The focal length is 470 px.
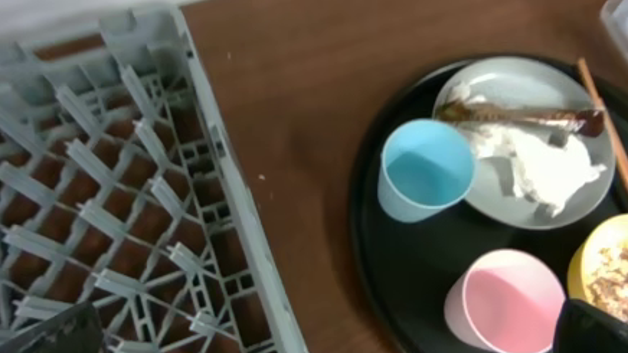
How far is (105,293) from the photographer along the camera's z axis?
1.319 ft

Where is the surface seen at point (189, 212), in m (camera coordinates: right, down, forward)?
(-0.113, 0.033, 0.433)

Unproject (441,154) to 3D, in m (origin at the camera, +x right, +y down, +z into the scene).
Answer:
(0.112, -0.019, 0.407)

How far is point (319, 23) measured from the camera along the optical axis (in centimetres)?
53.2

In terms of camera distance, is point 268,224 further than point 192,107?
No

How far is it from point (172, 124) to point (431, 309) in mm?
299

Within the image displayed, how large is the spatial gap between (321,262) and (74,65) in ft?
0.960

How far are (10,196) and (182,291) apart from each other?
0.185 m

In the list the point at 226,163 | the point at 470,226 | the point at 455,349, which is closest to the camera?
the point at 226,163

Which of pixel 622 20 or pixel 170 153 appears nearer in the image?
pixel 170 153

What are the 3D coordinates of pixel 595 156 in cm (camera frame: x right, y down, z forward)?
(28.5, -2.0, 46.0)

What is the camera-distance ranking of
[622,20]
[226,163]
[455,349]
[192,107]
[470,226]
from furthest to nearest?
1. [622,20]
2. [192,107]
3. [470,226]
4. [455,349]
5. [226,163]

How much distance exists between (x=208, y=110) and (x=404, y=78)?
0.235m

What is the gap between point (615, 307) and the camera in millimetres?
402

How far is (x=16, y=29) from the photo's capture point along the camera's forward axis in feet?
1.614

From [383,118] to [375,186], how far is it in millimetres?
69

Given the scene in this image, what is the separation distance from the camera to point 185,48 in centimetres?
39.6

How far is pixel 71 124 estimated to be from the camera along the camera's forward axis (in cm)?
45.8

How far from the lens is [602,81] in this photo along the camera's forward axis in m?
0.487

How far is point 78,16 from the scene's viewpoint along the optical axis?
50.5 cm

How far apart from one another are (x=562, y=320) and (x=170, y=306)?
0.354 metres

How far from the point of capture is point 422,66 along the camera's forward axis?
1.690ft

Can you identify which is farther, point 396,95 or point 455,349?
point 396,95
